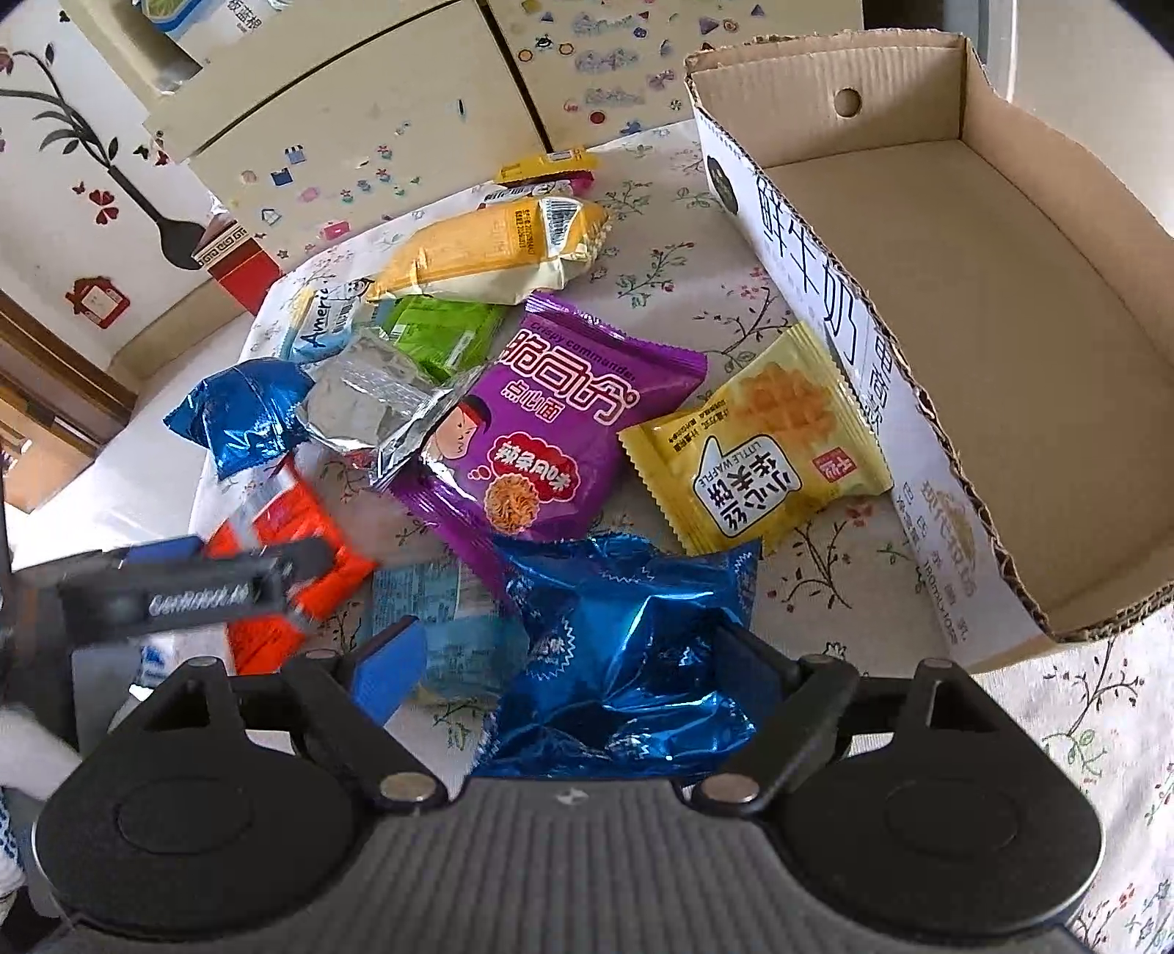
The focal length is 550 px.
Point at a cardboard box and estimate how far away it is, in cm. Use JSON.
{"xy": [988, 286], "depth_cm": 18.5}
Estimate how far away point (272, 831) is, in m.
0.04
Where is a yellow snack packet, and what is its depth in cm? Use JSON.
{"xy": [780, 442], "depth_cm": 17.5}
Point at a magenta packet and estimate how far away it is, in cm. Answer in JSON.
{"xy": [523, 459], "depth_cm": 19.7}
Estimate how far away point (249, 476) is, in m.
0.29
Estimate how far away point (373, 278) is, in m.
0.32
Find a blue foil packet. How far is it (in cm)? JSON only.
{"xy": [238, 412], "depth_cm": 24.1}
